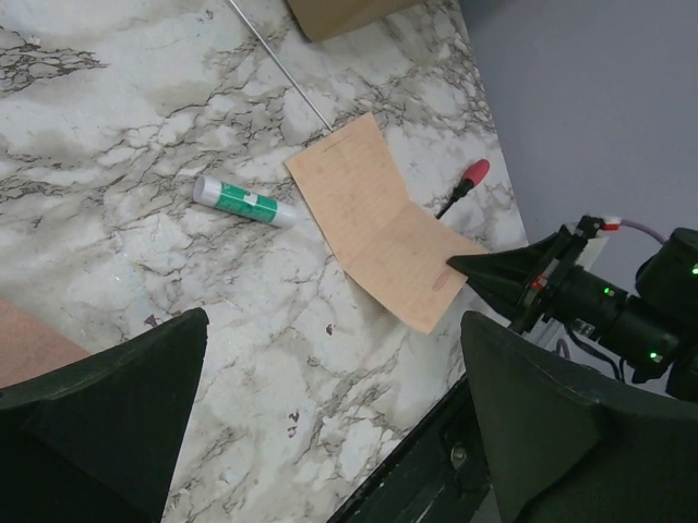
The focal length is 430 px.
Operator: Depth estimate for the envelope at (x=27, y=343), please.
Robot: 0.223m.
Operator: Is it the surface at (x=290, y=335) or the red-tipped pen at (x=464, y=183) that's farther from the camera?
Robot: The red-tipped pen at (x=464, y=183).
Operator: How far into the scene is the surface at (x=277, y=286), counting from the camera?
Robot: 0.349m.
Operator: Need the farther of the surface at (x=540, y=276) and the surface at (x=165, y=172) from the camera.
Robot: The surface at (x=540, y=276).
Operator: From where the camera stands, is the surface at (x=492, y=451) or the surface at (x=180, y=147) closer?
Robot: The surface at (x=492, y=451).
Operator: Depth of the surface at (x=113, y=106) from the viewer?
Robot: 0.278m.
Operator: If you stretched a string from the envelope at (x=27, y=343) straight to the red-tipped pen at (x=464, y=183), how long would it be?
Robot: 0.490m.
